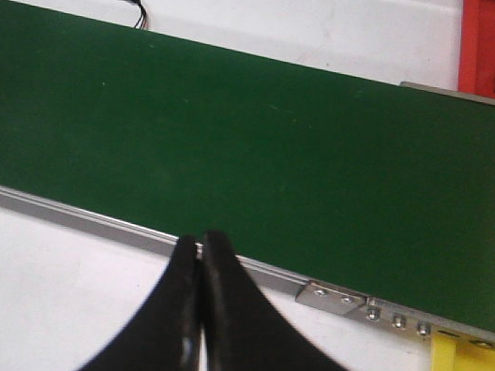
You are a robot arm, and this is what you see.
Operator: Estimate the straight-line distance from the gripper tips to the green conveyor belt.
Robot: About 194 millimetres
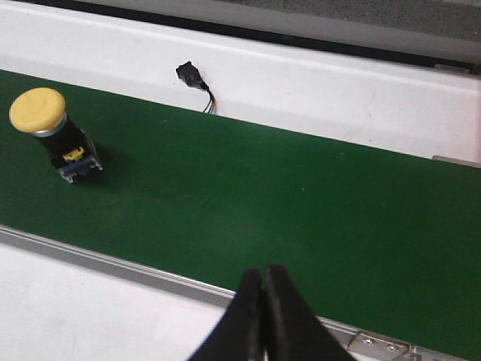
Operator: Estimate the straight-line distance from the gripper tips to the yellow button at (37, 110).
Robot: About 230 millimetres
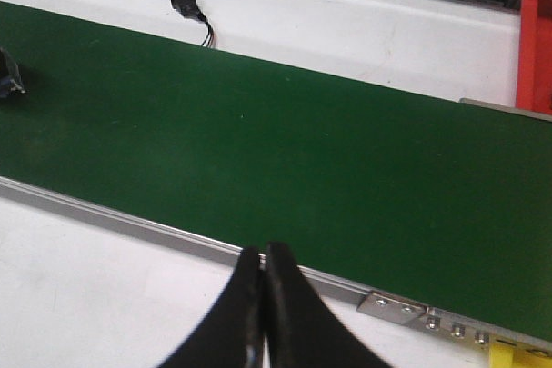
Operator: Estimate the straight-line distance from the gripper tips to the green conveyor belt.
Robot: About 196 millimetres
